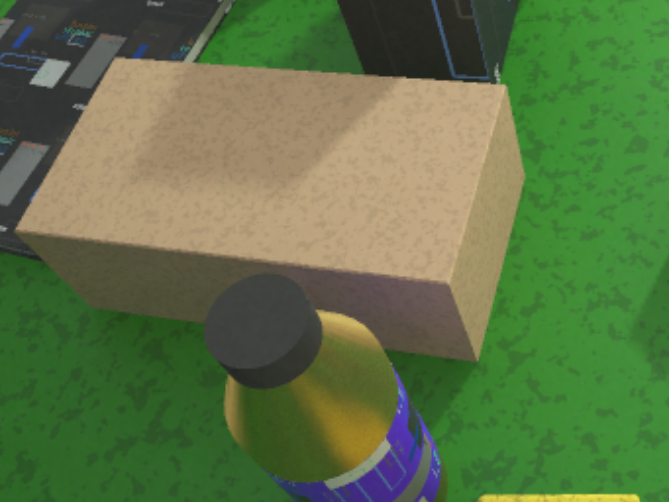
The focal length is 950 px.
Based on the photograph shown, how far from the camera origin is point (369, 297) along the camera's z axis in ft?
1.241

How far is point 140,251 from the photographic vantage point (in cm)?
40.6

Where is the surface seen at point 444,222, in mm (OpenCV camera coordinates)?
(42, -11, 365)

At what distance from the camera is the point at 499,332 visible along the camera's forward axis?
40.7cm

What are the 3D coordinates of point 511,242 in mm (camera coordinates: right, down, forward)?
(81, -4, 430)

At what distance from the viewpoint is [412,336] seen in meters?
0.398

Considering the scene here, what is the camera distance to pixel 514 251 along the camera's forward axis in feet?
1.400

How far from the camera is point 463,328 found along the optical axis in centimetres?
37.7

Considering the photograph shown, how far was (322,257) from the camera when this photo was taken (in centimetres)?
37.2

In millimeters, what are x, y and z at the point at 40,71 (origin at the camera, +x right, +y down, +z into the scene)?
(-162, -101, 570)

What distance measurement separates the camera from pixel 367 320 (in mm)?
398

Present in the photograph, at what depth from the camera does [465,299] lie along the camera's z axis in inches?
14.69
